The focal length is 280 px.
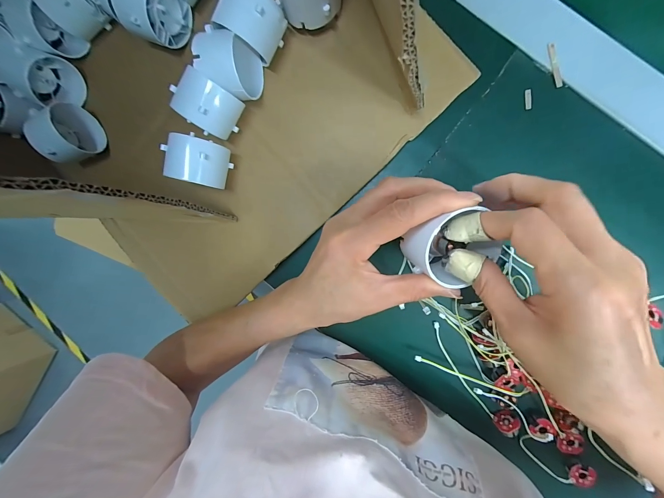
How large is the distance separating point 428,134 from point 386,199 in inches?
4.31

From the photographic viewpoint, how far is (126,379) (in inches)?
7.21

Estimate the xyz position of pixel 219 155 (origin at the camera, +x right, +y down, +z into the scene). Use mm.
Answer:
(-95, -80, 238)

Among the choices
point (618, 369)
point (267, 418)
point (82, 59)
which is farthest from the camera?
point (82, 59)

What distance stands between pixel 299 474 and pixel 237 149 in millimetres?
248

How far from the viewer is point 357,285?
0.579 ft

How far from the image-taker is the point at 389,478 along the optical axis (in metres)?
0.148

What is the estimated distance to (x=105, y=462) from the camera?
0.156m

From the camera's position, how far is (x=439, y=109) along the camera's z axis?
23.3 cm

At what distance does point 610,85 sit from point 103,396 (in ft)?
1.348

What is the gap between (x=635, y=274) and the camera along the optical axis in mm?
118

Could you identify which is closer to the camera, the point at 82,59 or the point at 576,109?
the point at 576,109

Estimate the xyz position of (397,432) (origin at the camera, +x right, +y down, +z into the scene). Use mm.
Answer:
(46, 128, 195)

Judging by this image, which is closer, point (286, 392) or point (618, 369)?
point (618, 369)

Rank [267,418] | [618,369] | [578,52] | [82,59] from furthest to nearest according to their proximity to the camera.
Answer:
[82,59] → [578,52] → [267,418] → [618,369]

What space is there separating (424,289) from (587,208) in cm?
8.6

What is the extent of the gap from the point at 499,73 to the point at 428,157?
82 millimetres

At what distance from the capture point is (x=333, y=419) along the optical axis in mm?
180

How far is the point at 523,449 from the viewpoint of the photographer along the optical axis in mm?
257

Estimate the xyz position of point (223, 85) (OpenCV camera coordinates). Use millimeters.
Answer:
(-83, -125, 214)

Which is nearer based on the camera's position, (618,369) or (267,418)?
(618,369)

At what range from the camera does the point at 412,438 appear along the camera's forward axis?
0.196 metres

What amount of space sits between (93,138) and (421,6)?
0.333 meters
